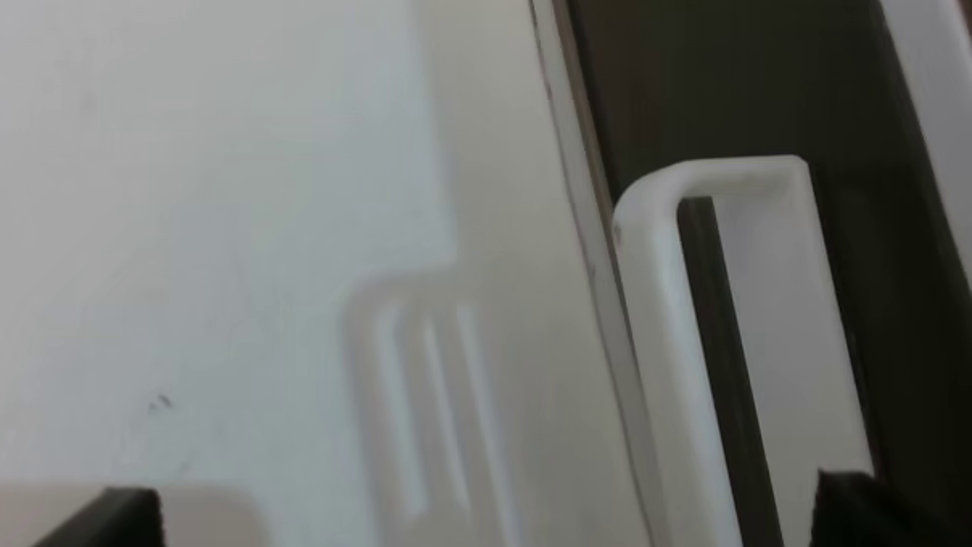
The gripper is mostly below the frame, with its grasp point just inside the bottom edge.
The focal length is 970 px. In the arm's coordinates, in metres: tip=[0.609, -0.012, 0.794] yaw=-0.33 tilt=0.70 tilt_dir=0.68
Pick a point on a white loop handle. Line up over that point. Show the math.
White loop handle: pixel (647, 361)
Where the gripper would land: (342, 516)
Offset right in the picture ≈ 0.027 m
Offset up in the picture ≈ 0.023 m
Picture right, in the arm's axes = (cos(yaw), sin(yaw)) = (cos(-0.33), sin(-0.33)) = (0.946, -0.324)
Picture up, in the arm's axes = (-sin(yaw), cos(yaw)) = (0.324, 0.946)
Move = offset right · picture right + offset up · picture up = 0.027 · (0.946, -0.324) + 0.023 · (0.324, 0.946) = (0.033, 0.013) m
Target = tip + move = (0.609, -0.012) + (0.033, 0.013) = (0.642, 0.001) m
Length of the move = √(0.033² + 0.013²) = 0.035 m
Lined up already (within 0.02 m)? 0.035 ≥ 0.02, so no
